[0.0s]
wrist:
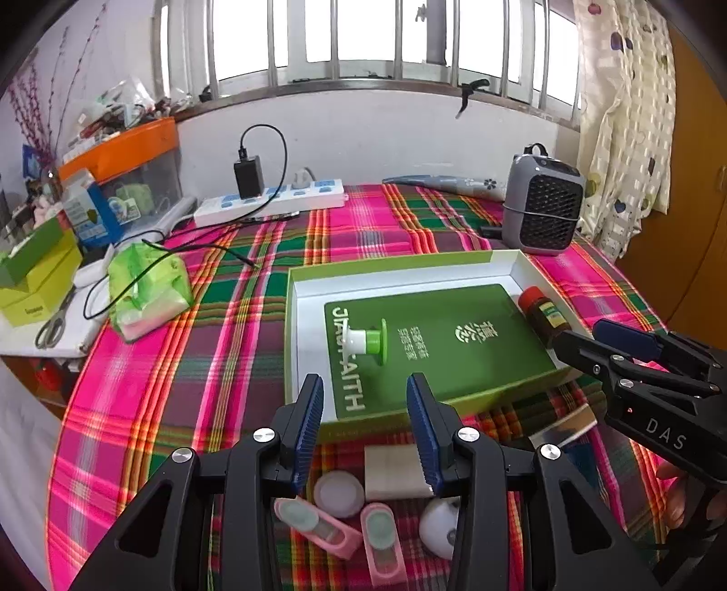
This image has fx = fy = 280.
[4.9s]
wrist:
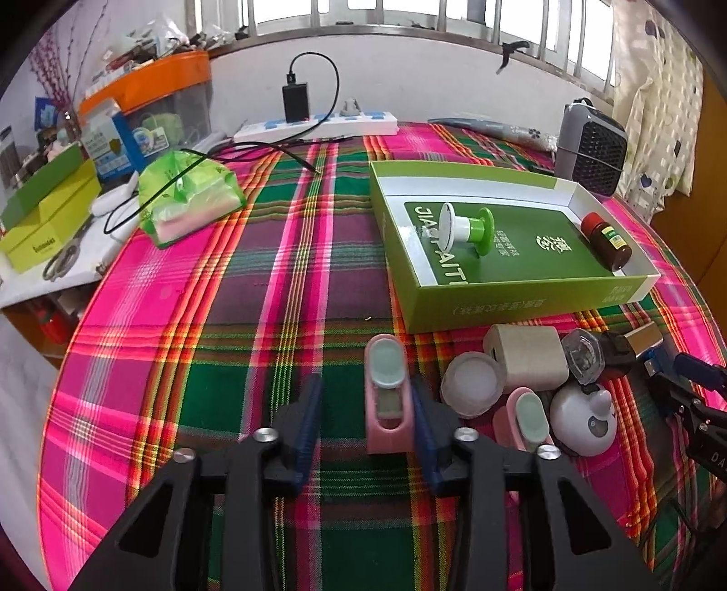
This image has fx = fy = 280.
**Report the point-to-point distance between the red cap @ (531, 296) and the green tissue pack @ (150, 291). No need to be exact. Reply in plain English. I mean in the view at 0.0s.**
The straight-line distance between the red cap @ (531, 296) and the green tissue pack @ (150, 291) is 14 inches.

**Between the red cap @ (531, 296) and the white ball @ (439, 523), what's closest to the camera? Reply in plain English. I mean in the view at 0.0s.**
In the comparison between the red cap @ (531, 296) and the white ball @ (439, 523), the closer to the camera is the white ball.

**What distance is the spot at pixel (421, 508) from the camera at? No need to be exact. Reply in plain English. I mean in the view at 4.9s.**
From the lens, the spot at pixel (421, 508) is about 4 inches away.

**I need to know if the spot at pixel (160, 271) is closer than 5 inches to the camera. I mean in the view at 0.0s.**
No.

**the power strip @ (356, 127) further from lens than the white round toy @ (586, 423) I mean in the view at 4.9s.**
Yes.

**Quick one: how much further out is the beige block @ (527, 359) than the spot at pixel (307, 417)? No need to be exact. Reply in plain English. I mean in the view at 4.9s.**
The offset in depth of the beige block @ (527, 359) relative to the spot at pixel (307, 417) is 1 inch.

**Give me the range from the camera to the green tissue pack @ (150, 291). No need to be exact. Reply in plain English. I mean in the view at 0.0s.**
The green tissue pack @ (150, 291) lies at roughly 8 inches from the camera.

